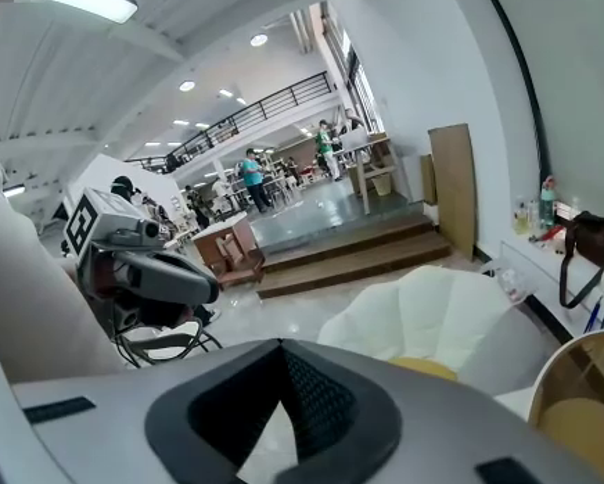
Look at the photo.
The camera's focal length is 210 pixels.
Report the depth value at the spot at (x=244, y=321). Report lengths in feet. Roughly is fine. About 6ft
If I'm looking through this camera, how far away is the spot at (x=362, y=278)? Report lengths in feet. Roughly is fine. About 6ft
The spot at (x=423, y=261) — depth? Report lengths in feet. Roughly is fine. About 6ft
